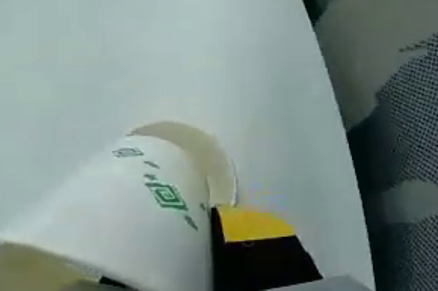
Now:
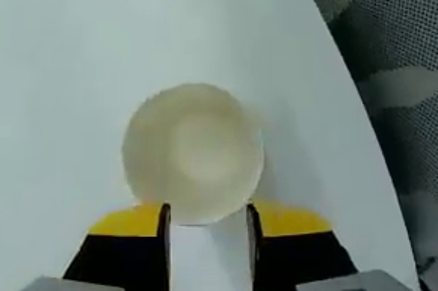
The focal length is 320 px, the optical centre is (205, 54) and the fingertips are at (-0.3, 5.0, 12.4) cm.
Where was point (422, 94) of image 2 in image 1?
[427, 210]
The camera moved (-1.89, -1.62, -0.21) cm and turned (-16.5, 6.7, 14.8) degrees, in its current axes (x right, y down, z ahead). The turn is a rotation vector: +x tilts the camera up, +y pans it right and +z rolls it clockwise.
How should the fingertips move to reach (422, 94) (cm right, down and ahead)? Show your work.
Same point in image 1: (427, 210)
Lens distortion: too large to triangulate
Depth by eye ~ 24.8 cm
Right of the camera ~ 20.3 cm
Down from the camera ~ 3.8 cm
From the fingertips = (right, down, depth) - fingertips = (20.3, 3.8, 24.8) - (-0.3, 5.0, 12.4) = (20.6, -1.2, 12.4) cm
If I closed now, would that point be between the fingertips? no
